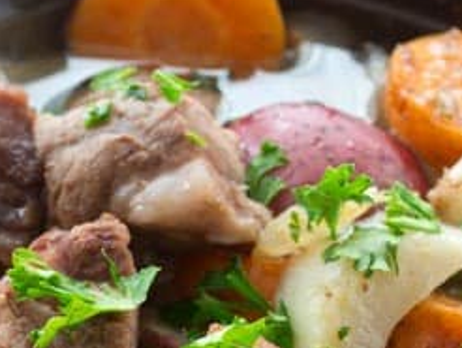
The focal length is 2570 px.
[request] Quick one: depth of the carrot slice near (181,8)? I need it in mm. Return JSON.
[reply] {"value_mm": 464}
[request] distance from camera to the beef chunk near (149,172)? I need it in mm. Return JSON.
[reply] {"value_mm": 411}
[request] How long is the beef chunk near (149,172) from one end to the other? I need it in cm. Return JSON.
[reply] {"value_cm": 3.8}
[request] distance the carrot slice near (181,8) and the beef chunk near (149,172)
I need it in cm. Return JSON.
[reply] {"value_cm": 6.2}
